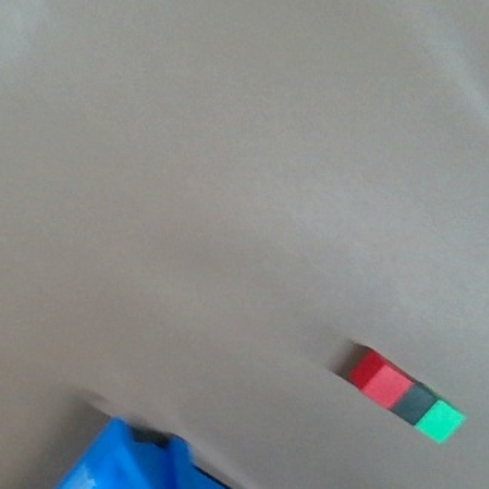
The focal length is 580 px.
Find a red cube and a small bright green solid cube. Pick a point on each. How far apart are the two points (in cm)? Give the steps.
Red cube: pixel (382, 382), depth ≈ 51.1 cm
Small bright green solid cube: pixel (438, 423), depth ≈ 52.2 cm
Gap in the image plane ≈ 6.8 cm
Depth gap = 52.2 - 51.1 = 1.1 cm
Total distance = √(gap in the image plane² + depth gap²) = √(6.8² + 1.1²) = 6.9 cm
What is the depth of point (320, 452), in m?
0.573
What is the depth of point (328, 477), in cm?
58.3
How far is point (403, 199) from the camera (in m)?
0.496
